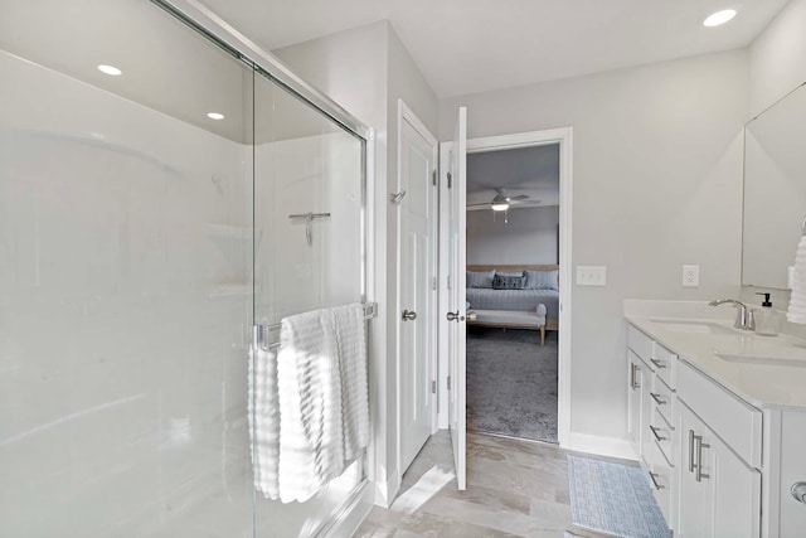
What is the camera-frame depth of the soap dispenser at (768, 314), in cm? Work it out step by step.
Edges: (766, 292), (766, 335)
Real size across the view ≈ 21.0 cm
Size in pixels = 335 - 292 = 43 px
Focal length ≈ 350 px
Distance from the camera = focal length * real size / size in pixels = 350 * 21.0 / 43 = 170.9 cm
